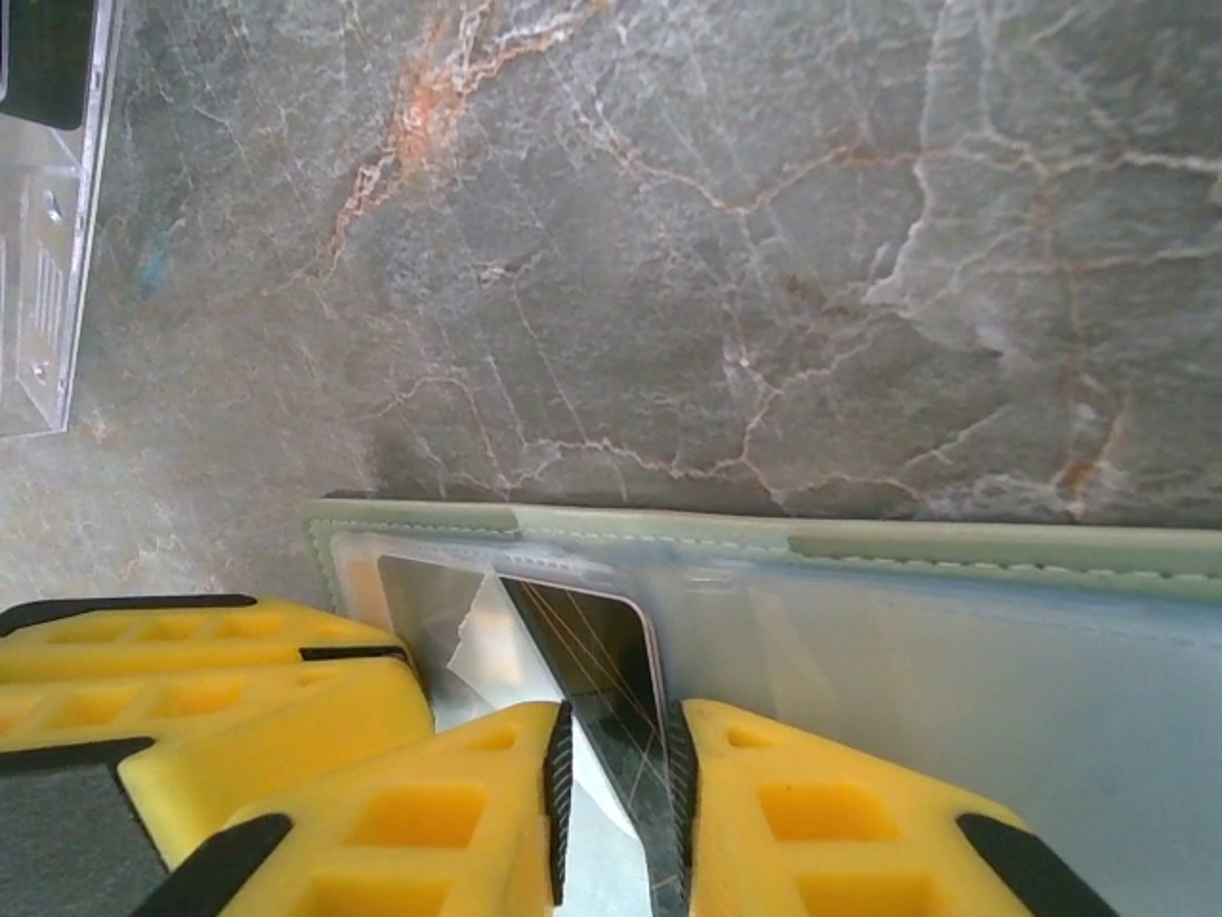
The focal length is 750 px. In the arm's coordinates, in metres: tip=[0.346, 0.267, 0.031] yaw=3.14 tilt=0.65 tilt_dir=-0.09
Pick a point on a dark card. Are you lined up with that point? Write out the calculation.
Dark card: at (600, 660)
Spot straight below the gripper: (662, 694)
Offset right in the image ≈ -0.010 m
Offset up in the image ≈ 0.001 m
Image right, in the arm's axes = (cos(yaw), sin(yaw)) = (cos(3.14), sin(3.14)) = (-1.000, 0.002)
Image up, in the arm's axes = (-sin(yaw), cos(yaw)) = (-0.002, -1.000)
Move = offset right · image right + offset up · image up = -0.010 · (-1.000, 0.002) + 0.001 · (-0.002, -1.000) = (0.010, -0.001) m
New position = tip + move = (0.346, 0.267) + (0.010, -0.001) = (0.356, 0.266) m
Length of the move = √(0.010² + (-0.001)²) = 0.010 m
Lined up (within 0.02 m)? 0.010 < 0.02, so yes
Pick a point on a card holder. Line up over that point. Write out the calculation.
Card holder: at (764, 532)
Spot straight below the gripper: (662, 694)
Offset right in the image ≈ 0.012 m
Offset up in the image ≈ 0.027 m
Image right, in the arm's axes = (cos(yaw), sin(yaw)) = (cos(3.14), sin(3.14)) = (-1.000, 0.002)
Image up, in the arm's axes = (-sin(yaw), cos(yaw)) = (-0.002, -1.000)
Move = offset right · image right + offset up · image up = 0.012 · (-1.000, 0.002) + 0.027 · (-0.002, -1.000) = (-0.012, -0.027) m
New position = tip + move = (0.346, 0.267) + (-0.012, -0.027) = (0.334, 0.240) m
Length of the move = √((-0.012)² + (-0.027)²) = 0.030 m
Lined up before the move (within 0.02 m)? 0.030 ≥ 0.02, so no
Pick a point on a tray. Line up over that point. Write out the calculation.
Tray: at (37, 211)
Spot straight below the gripper: (662, 694)
Offset right in the image ≈ -0.167 m
Offset up in the image ≈ 0.055 m
Image right, in the arm's axes = (cos(yaw), sin(yaw)) = (cos(3.14), sin(3.14)) = (-1.000, 0.002)
Image up, in the arm's axes = (-sin(yaw), cos(yaw)) = (-0.002, -1.000)
Move = offset right · image right + offset up · image up = -0.167 · (-1.000, 0.002) + 0.055 · (-0.002, -1.000) = (0.167, -0.055) m
New position = tip + move = (0.346, 0.267) + (0.167, -0.055) = (0.513, 0.212) m
Length of the move = √(0.167² + (-0.055)²) = 0.176 m
Lined up before the move (within 0.02 m)? 0.176 ≥ 0.02, so no
